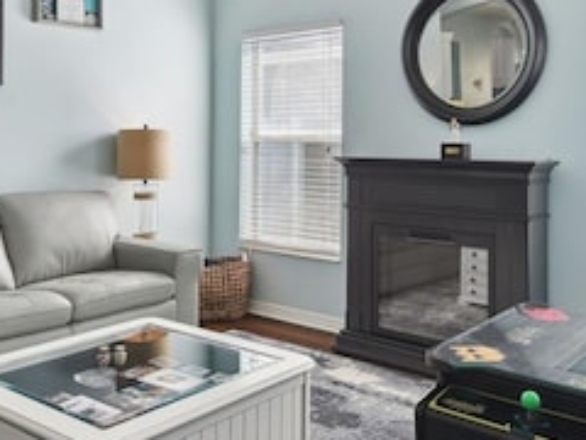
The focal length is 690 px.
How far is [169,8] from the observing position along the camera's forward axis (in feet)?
15.8

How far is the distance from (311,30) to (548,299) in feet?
7.20

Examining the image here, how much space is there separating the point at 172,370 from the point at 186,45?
3157 mm

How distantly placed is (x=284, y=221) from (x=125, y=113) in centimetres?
131

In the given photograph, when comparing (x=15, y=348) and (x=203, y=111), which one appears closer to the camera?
(x=15, y=348)

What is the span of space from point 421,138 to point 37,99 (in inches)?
91.8

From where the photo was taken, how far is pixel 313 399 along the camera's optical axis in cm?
345

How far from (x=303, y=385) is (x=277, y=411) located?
14 centimetres

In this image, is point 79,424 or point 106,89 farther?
point 106,89

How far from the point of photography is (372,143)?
4282 mm

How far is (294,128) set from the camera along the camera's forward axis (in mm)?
4692

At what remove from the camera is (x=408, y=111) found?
4108 millimetres

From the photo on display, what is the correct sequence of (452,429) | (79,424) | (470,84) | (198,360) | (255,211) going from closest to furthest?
(452,429) < (79,424) < (198,360) < (470,84) < (255,211)

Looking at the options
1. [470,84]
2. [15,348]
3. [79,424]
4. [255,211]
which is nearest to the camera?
[79,424]

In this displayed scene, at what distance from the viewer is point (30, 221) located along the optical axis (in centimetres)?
392

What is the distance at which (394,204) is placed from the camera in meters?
3.96

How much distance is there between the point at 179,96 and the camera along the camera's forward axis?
16.3 feet

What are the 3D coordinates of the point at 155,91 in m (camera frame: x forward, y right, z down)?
(4.78, -0.97, -0.91)

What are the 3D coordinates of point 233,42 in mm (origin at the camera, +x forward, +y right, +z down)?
(4996, -446, -1319)

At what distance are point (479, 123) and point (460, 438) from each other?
8.55 feet

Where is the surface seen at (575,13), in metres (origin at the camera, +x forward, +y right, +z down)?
(3.42, 1.42, -1.05)

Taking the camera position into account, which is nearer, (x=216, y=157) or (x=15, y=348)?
(x=15, y=348)

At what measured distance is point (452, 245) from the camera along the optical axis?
3.82 meters
